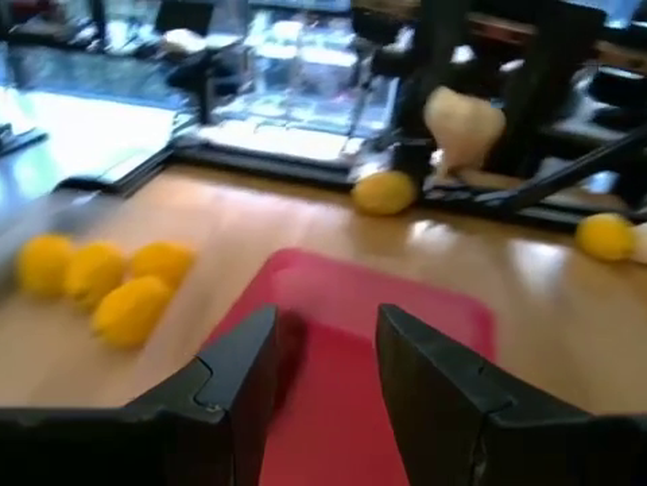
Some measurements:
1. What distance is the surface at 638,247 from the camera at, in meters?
Estimated at 0.565 meters.
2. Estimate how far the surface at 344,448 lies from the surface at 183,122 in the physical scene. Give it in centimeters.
About 308.4 centimeters apart.
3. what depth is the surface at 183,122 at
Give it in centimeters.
The surface at 183,122 sits about 304.1 centimeters away.
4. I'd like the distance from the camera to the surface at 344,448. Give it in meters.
That's 0.304 meters.
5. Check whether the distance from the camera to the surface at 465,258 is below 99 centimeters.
Yes
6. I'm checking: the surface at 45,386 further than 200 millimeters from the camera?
Yes
